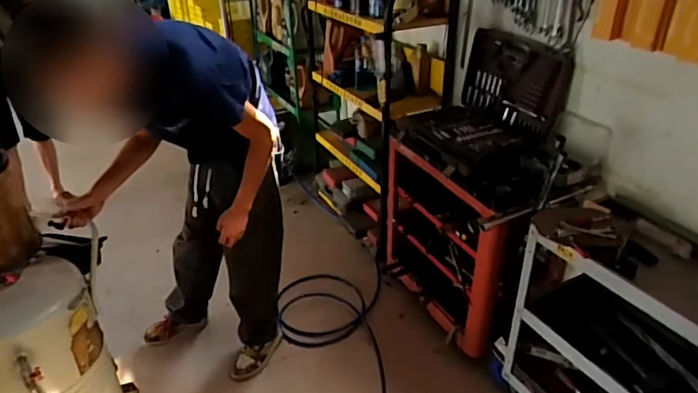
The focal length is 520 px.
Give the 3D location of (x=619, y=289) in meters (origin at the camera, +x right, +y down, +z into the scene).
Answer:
(0.693, 0.239, 1.321)

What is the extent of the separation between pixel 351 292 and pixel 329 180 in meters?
0.715

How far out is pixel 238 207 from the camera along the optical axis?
1.610m

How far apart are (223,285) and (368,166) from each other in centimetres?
81.0

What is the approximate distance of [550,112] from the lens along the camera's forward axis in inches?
62.90

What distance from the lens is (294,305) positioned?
2141 millimetres

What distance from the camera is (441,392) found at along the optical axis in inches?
71.04

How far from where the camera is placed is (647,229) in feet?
4.725

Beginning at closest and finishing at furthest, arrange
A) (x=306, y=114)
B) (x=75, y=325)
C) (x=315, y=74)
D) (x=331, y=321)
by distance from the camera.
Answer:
(x=75, y=325) → (x=331, y=321) → (x=315, y=74) → (x=306, y=114)

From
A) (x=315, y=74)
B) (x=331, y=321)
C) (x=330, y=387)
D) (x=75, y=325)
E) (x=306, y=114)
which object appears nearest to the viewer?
(x=75, y=325)

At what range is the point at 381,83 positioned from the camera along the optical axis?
6.285 feet

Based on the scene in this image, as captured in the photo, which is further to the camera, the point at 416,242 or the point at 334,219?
the point at 334,219

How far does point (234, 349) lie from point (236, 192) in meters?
0.686

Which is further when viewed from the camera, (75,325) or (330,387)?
(330,387)

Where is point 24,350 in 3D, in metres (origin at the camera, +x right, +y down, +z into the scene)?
(-0.805, 0.382, 1.279)

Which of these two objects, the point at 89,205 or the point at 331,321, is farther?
the point at 331,321

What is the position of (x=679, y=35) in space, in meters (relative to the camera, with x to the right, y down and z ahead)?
(0.733, -0.357, 1.142)

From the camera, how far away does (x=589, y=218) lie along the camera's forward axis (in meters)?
1.389

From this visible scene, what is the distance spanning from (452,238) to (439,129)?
37.6 cm

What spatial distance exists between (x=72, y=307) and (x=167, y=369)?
624 mm

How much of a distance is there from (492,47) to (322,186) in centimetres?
120.1

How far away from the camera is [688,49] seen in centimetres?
110.9

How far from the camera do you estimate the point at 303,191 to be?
2.762m
